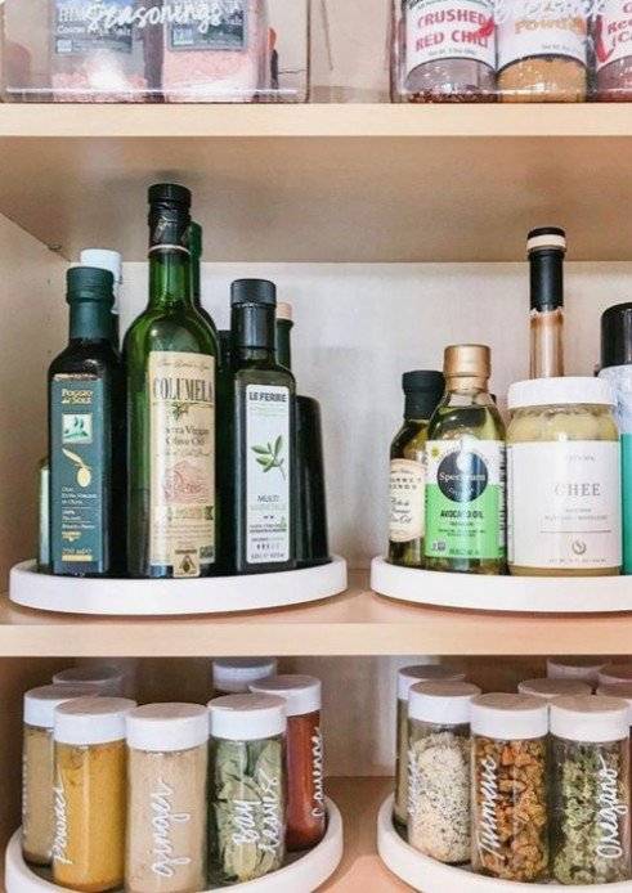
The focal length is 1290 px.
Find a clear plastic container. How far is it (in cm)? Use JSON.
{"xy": [510, 786], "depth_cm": 81.2}
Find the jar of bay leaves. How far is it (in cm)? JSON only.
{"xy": [247, 788], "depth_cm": 81.8}
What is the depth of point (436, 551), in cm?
83.1
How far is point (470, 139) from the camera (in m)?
0.79
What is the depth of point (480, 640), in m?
0.77
